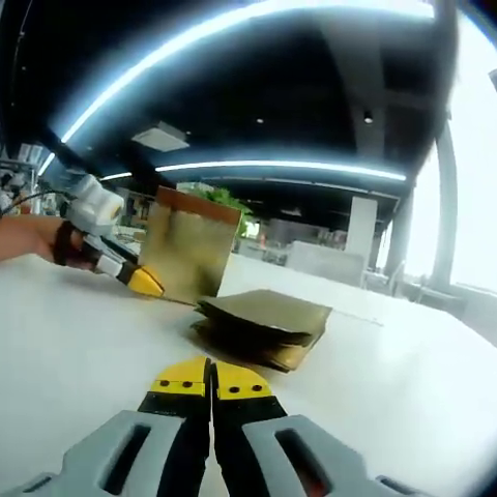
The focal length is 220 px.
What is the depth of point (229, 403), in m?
0.07
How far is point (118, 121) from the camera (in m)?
3.39
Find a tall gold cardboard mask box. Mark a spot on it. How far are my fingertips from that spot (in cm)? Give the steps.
Where the fingertips would meet: at (236, 344), depth: about 12.8 cm
Tall gold cardboard mask box: at (192, 230), depth: about 30.6 cm
Forward = object depth - fingertip depth = 30.6 - 12.8 = 17.8 cm
Right of the fingertips: about -4.8 cm
Down from the fingertips: about -8.9 cm
Straight-line distance = sqrt(forward^2 + right^2 + down^2) = sqrt(17.8^2 + (-4.8)^2 + (-8.9)^2) = 20.5 cm
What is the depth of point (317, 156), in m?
3.59
